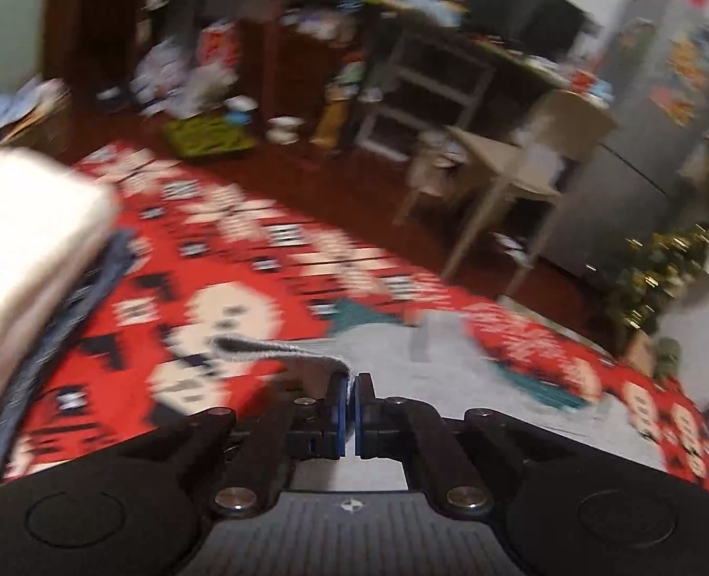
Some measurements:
camera to the point at (306, 35) distance pls
(in inches) No need to be exact. -> 55 inches
Need depth of the point at (525, 203) from the camera. (in inches) No need to be exact. -> 63 inches
Find the distance between the point at (330, 11) and the camera. (in inches) No need to be exact. -> 54 inches
From where this photo was taken, how far away is the point at (49, 268)? (in inches) No need to be exact. -> 7 inches
